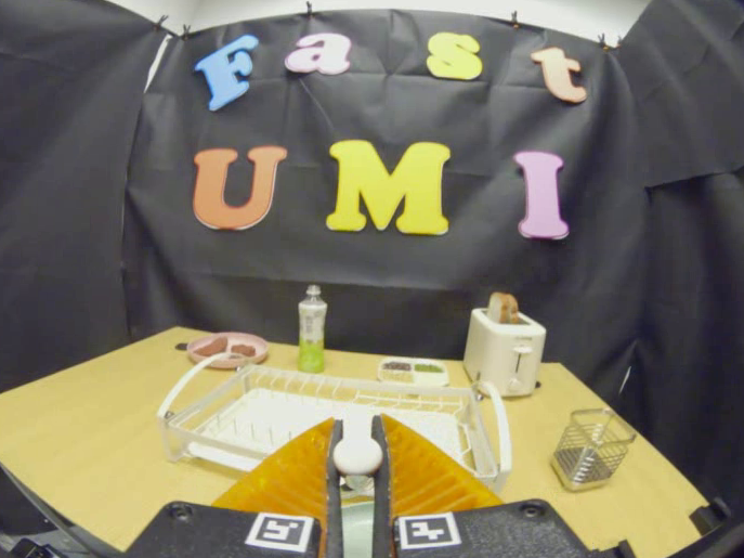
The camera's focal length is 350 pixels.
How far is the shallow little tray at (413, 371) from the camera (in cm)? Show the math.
Actual size ≈ 16.0 cm
Edge pixels: (378, 369), (448, 374)
Size in the image = sqrt((448 - 378)^2 + (374 - 369)^2) = 70 px
Depth = focal length * actual size / size in the image = 350 * 16.0 / 70 = 80.0 cm
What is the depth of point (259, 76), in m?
0.954
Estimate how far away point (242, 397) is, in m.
0.540
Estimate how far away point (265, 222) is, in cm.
99.2
